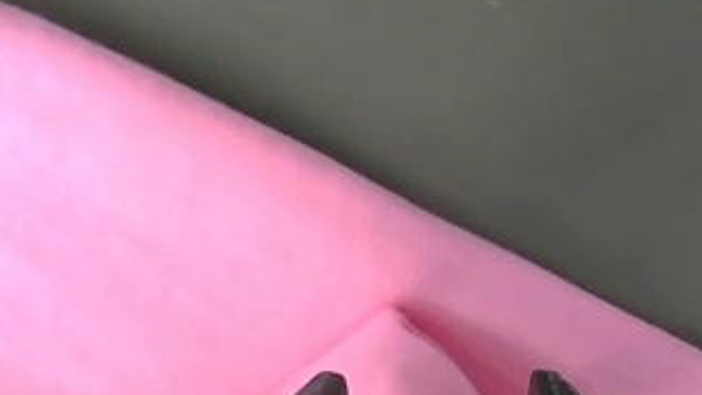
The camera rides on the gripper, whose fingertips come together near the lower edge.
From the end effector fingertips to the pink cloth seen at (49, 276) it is 0.084 meters.
